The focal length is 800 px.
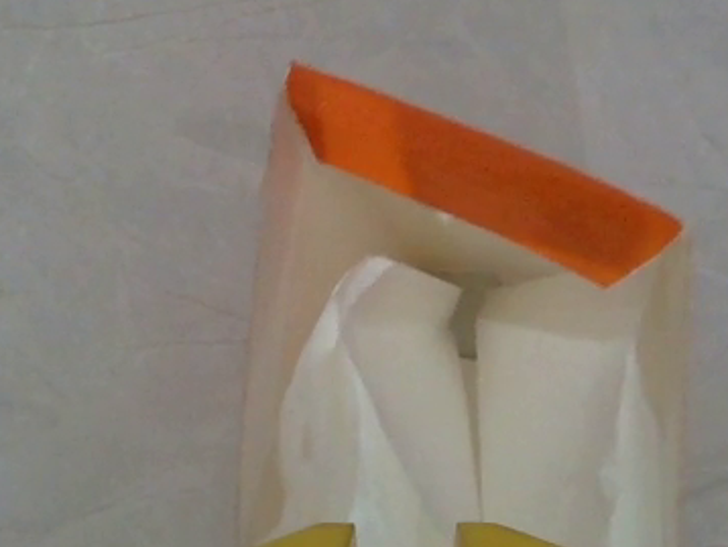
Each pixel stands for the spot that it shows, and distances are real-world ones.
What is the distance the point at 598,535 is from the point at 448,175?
14.8cm

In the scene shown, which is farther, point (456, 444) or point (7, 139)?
point (7, 139)

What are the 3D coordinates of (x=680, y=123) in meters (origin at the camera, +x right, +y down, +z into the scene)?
(0.092, -0.044, 0.229)

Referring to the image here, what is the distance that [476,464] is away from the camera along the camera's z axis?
214 millimetres

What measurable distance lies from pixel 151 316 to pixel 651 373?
5.49 inches

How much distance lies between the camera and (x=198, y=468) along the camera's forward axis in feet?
0.716

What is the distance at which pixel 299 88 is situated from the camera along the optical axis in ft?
0.328

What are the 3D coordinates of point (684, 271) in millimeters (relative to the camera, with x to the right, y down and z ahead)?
(91, -1, 223)

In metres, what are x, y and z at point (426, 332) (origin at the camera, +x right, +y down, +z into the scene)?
(0.017, 0.016, 0.218)

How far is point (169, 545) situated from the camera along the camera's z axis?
21.5cm

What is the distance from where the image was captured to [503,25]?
235mm

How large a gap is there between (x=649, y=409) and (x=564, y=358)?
27mm

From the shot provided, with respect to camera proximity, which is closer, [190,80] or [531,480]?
[531,480]

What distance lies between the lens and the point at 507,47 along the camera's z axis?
23.4 centimetres

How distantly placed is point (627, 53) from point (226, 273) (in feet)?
0.438

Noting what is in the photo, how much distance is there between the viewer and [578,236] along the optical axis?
3.76 inches

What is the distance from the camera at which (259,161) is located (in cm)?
23.1

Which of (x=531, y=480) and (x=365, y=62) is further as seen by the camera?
(x=365, y=62)

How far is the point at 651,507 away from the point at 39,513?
16.4 centimetres

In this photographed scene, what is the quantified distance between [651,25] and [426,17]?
0.221 ft

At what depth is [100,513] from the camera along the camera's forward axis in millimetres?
217
